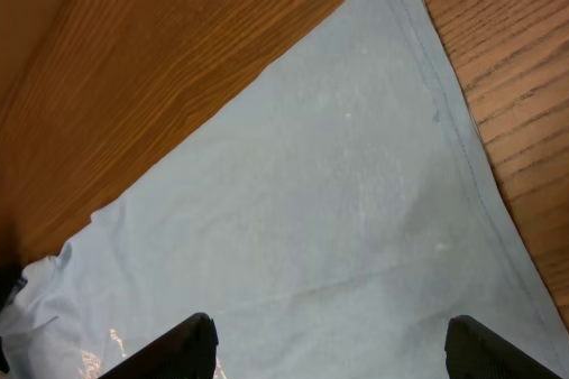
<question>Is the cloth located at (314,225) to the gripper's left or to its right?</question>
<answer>That's left.</answer>
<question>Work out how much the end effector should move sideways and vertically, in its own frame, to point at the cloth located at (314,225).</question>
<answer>Shift 1.1 centimeters left and 4.3 centimeters down.</answer>
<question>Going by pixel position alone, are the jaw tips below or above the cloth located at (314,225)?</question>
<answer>The jaw tips appear below the cloth located at (314,225) in the photo.</answer>
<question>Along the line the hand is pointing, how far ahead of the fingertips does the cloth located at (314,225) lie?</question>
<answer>13.8 centimeters in the pointing direction.</answer>
